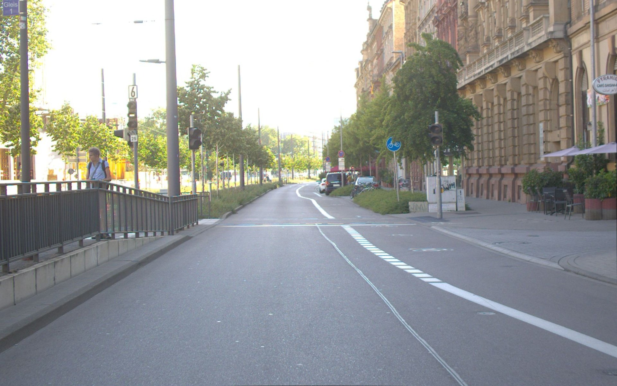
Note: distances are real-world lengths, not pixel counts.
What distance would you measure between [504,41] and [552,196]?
18631 millimetres

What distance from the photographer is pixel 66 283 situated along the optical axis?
45.2ft

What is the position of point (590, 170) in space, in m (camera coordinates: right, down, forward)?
(9.09, -0.60, 35.22)

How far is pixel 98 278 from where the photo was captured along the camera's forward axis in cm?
1451

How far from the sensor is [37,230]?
13.0 meters

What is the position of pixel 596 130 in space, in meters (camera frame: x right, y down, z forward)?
(10.20, -2.04, 38.71)

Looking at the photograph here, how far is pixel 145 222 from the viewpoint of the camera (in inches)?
855

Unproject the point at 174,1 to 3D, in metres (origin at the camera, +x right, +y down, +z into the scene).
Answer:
(-3.57, -5.06, 29.92)

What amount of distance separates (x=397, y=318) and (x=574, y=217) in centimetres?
2207

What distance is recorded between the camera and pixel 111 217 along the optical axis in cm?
1799

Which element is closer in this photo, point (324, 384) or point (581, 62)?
point (324, 384)

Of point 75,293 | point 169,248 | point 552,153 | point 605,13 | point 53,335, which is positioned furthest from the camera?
point 552,153

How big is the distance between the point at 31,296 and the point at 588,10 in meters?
30.3

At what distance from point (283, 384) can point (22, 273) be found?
4954mm

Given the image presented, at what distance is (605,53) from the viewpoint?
117 ft

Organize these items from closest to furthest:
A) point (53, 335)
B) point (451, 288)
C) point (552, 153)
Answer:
point (53, 335) → point (451, 288) → point (552, 153)

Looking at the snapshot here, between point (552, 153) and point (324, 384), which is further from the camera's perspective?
point (552, 153)

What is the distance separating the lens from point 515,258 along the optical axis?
64.1 ft

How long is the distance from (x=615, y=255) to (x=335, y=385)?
12.3 metres

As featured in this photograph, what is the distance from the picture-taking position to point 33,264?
12982 millimetres

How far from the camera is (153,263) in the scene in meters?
18.0

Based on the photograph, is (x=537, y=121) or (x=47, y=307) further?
(x=537, y=121)

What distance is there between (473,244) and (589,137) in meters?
17.0
